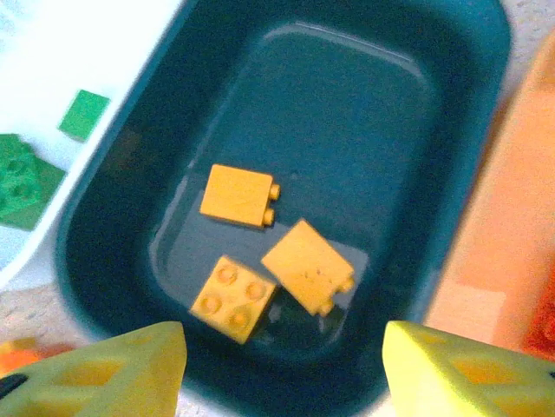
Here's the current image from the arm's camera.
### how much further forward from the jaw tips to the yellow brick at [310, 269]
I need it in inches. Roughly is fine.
3in

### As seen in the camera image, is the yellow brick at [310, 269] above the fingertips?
yep

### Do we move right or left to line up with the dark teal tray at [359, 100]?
right

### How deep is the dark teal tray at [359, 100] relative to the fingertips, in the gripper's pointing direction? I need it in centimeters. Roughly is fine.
17cm

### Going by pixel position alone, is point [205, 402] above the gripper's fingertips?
nope

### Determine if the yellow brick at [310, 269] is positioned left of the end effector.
nope

